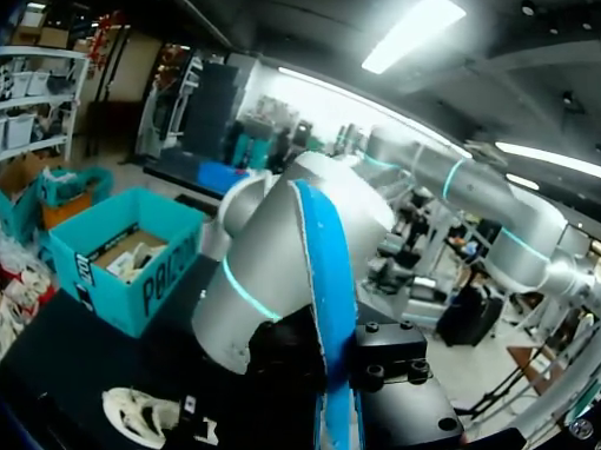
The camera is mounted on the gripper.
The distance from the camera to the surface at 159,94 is 305.8 cm.
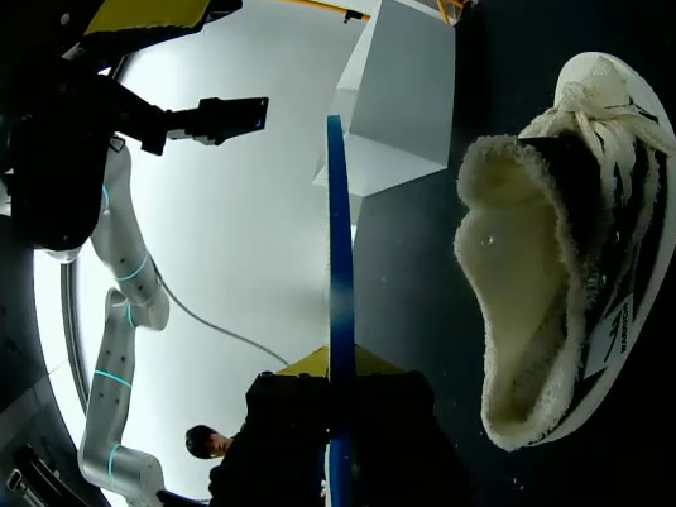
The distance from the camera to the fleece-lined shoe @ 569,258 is 6.0 cm.
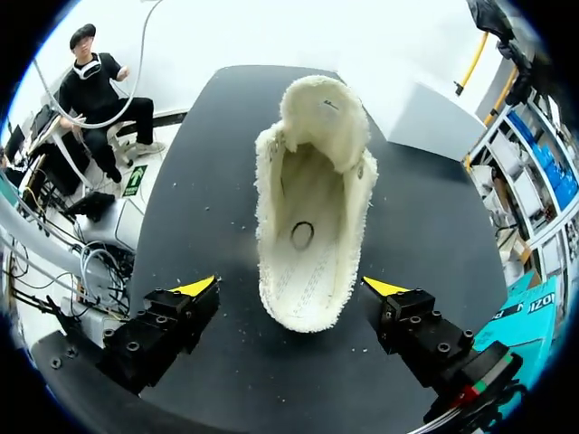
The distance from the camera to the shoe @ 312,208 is 20.6 cm.
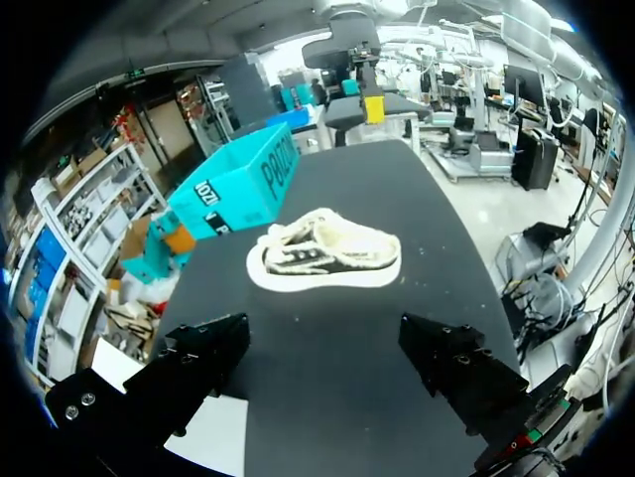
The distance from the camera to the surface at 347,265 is 28.2 cm.
